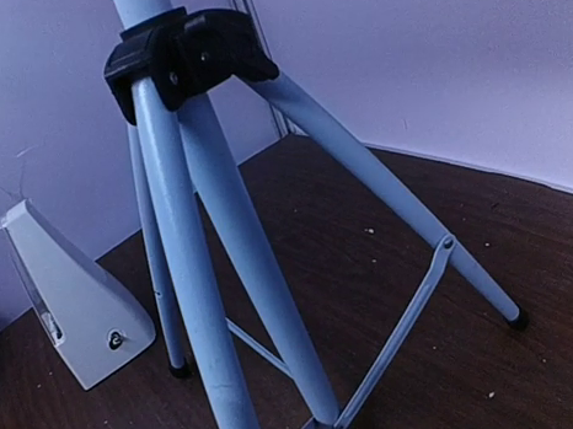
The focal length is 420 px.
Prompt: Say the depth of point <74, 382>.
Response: 411 millimetres

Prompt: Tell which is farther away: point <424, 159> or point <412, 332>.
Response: point <424, 159>

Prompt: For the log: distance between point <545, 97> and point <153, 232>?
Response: 447 millimetres

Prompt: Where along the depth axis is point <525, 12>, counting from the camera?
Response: 376 millimetres

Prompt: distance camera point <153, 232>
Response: 221 millimetres

